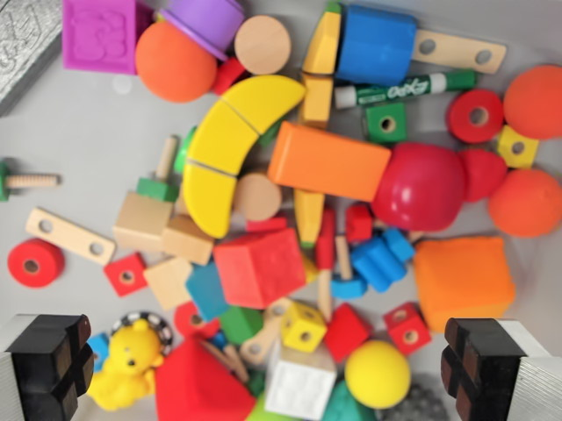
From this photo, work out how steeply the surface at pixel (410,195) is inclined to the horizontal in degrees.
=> 14°
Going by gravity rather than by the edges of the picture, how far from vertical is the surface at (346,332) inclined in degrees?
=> 32°
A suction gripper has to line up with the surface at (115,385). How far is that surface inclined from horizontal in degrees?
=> 22°
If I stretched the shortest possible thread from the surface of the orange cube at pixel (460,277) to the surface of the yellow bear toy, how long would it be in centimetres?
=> 25.1 cm
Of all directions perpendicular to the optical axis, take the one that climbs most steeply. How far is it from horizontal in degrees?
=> 15°
